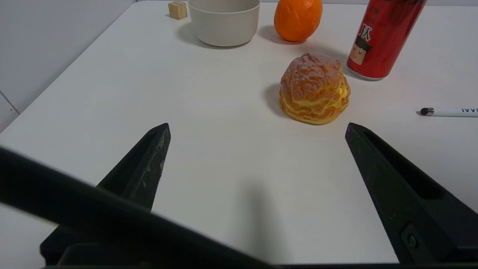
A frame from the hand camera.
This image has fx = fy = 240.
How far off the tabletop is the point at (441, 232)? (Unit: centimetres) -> 11.3 centimeters.
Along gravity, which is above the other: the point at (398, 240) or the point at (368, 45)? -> The point at (398, 240).
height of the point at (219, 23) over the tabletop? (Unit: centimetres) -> 4.0 centimeters.
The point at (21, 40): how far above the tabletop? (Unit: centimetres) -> 5.6 centimeters.
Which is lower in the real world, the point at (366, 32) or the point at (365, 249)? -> The point at (365, 249).
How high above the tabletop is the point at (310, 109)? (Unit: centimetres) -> 2.2 centimeters.
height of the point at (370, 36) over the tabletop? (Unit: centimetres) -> 5.4 centimeters.
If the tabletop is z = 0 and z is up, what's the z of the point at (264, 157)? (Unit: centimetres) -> 0.0 centimeters.
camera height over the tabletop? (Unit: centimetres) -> 17.6 centimeters.
